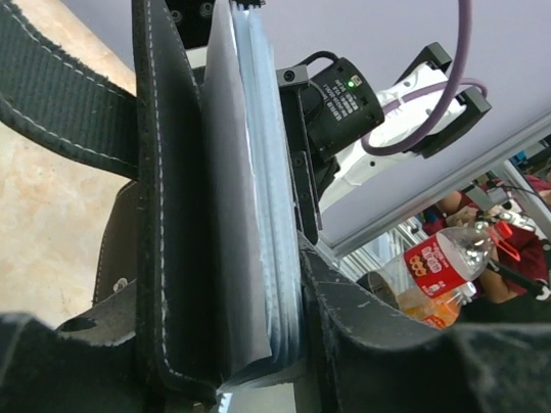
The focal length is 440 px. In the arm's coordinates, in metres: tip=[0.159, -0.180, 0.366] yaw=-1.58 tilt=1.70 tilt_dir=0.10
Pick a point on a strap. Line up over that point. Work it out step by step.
Strap: pixel (57, 101)
Going straight down, the gripper lands: below the picture
Gap right in the picture ≈ -0.071 m
Gap up in the picture ≈ -0.014 m (measured parallel to the ground, though from here the point appears above the landing spot)
Picture right, in the arm's axes = (cos(yaw), sin(yaw)) = (cos(-1.58), sin(-1.58)) = (-0.009, -1.000)
Picture up, in the arm's axes = (-sin(yaw), cos(yaw)) = (1.000, -0.009)
Move = gap right × picture right + gap up × picture up = -0.071 × (-0.009, -1.000) + (-0.014) × (1.000, -0.009) = (-0.013, 0.071) m
Target = tip + move = (0.159, -0.180) + (-0.013, 0.071) = (0.146, -0.109) m
Distance to move = √((-0.013)² + 0.071²) = 0.072 m
Lined up before the move (within 0.02 m)? 0.072 ≥ 0.02, so no
